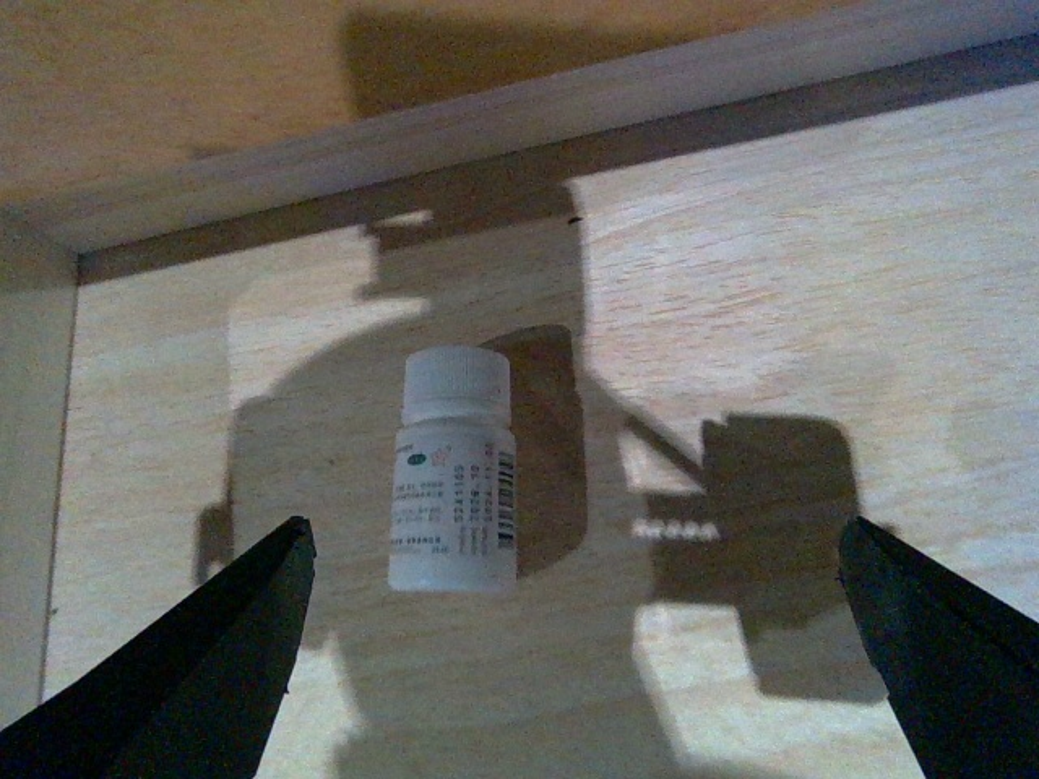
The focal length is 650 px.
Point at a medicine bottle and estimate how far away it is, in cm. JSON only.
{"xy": [452, 534], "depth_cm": 14.6}
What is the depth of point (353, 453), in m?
0.19
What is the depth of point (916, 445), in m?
0.16
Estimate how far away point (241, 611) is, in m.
0.08
